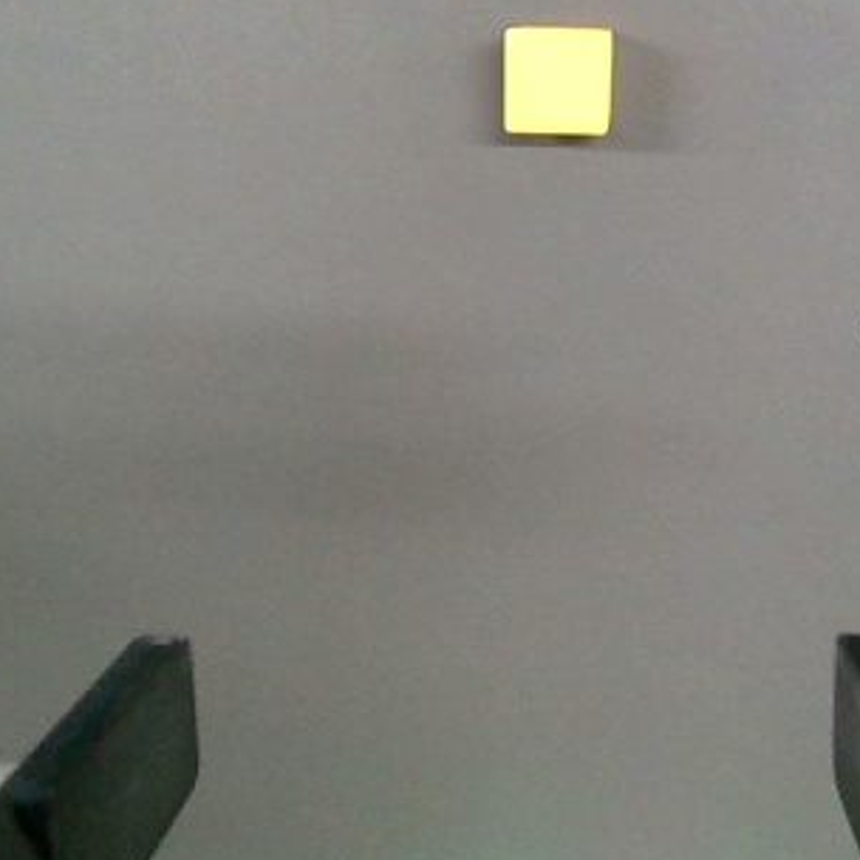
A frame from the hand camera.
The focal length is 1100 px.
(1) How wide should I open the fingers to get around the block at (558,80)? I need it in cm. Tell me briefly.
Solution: Width-wise, the block at (558,80) comes in at 5.5 cm.
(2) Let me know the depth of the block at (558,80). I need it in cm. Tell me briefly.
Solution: The depth of the block at (558,80) is 52.8 cm.
